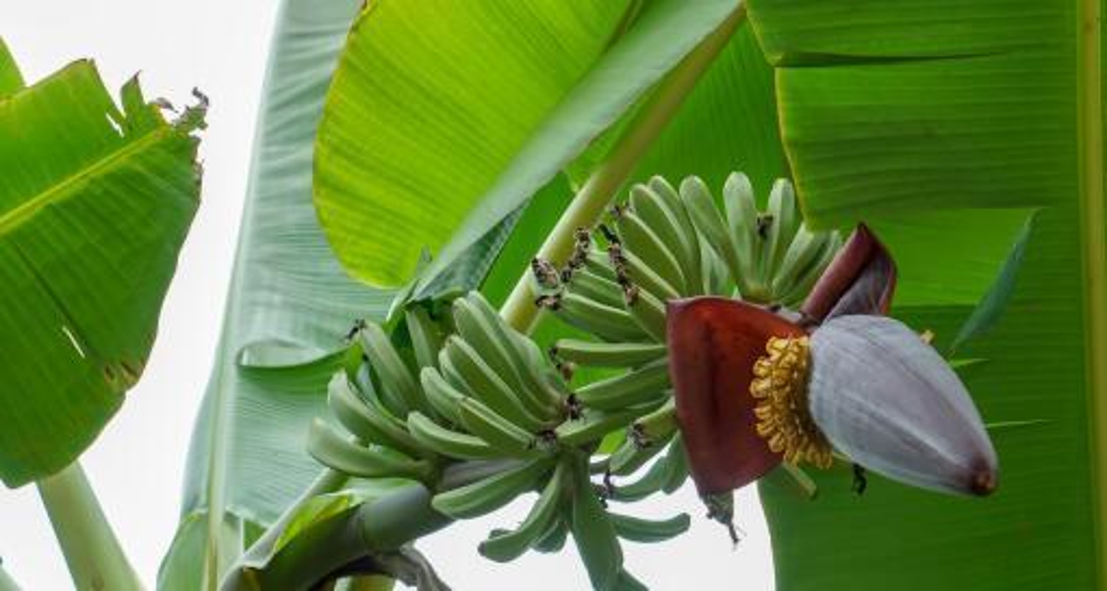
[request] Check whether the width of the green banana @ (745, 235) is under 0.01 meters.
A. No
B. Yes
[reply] A. No
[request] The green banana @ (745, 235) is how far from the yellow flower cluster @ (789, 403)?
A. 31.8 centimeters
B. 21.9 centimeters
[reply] A. 31.8 centimeters
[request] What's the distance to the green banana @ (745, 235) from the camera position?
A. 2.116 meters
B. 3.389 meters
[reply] A. 2.116 meters
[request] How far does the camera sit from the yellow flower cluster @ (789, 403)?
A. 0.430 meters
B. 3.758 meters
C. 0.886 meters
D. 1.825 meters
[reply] D. 1.825 meters
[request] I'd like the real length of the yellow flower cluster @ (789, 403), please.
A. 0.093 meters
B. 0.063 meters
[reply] A. 0.093 meters
